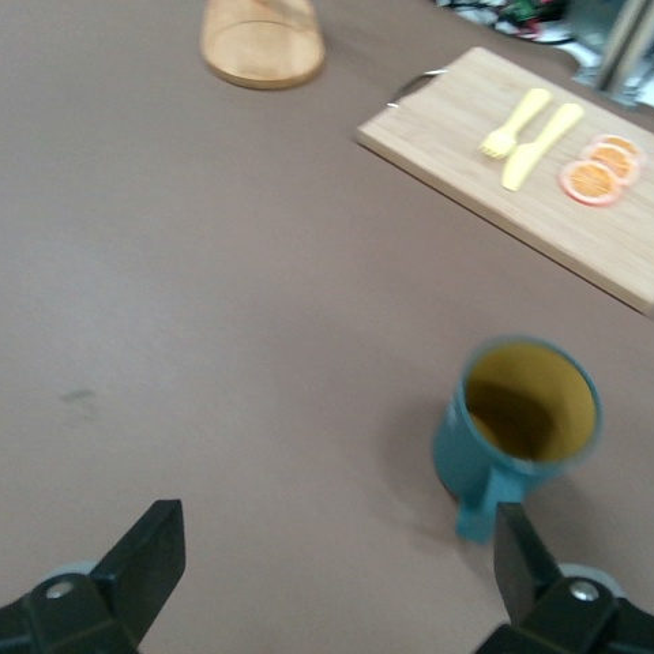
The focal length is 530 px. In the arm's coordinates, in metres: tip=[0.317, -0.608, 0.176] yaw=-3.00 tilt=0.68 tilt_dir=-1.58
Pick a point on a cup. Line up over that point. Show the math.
Cup: pixel (548, 432)
Going straight down, the gripper lands at: (324, 602)
Error right in the image: about 0.144 m
Error up in the image: about 0.097 m
Image right, in the arm's axes = (cos(yaw), sin(yaw)) = (cos(-3.00), sin(-3.00)) = (-0.990, -0.141)
Image up, in the arm's axes = (-sin(yaw), cos(yaw)) = (0.141, -0.990)
Move = error right * image right + error up * image up = 0.144 * (-0.990, -0.141) + 0.097 * (0.141, -0.990) = (-0.129, -0.116) m
Goal = tip + move = (0.317, -0.608) + (-0.129, -0.116) = (0.188, -0.724) m
Length of the move = sqrt((-0.129)^2 + (-0.116)^2) = 0.173 m
Lined up before the move (within 0.02 m)? 0.173 >= 0.02, so no
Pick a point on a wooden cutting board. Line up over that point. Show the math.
Wooden cutting board: pixel (630, 245)
Going straight down, the gripper lands at: (324, 602)
Error right in the image: about 0.273 m
Error up in the image: about 0.292 m
Image right, in the arm's axes = (cos(yaw), sin(yaw)) = (cos(-3.00), sin(-3.00)) = (-0.990, -0.141)
Image up, in the arm's axes = (-sin(yaw), cos(yaw)) = (0.141, -0.990)
Move = error right * image right + error up * image up = 0.273 * (-0.990, -0.141) + 0.292 * (0.141, -0.990) = (-0.229, -0.328) m
Goal = tip + move = (0.317, -0.608) + (-0.229, -0.328) = (0.088, -0.936) m
Length of the move = sqrt((-0.229)^2 + (-0.328)^2) = 0.400 m
Lined up before the move (within 0.02 m)? 0.400 >= 0.02, so no
